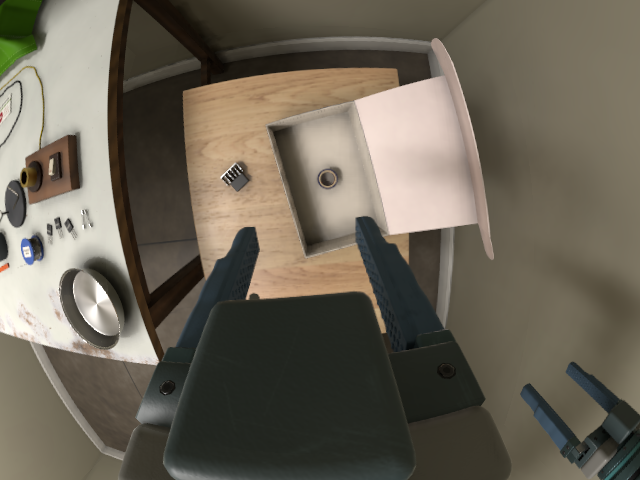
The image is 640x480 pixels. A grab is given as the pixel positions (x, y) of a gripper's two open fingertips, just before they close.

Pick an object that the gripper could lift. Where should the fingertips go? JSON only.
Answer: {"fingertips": [[30, 231], [40, 266]]}

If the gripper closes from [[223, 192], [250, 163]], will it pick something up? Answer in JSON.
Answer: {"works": true}

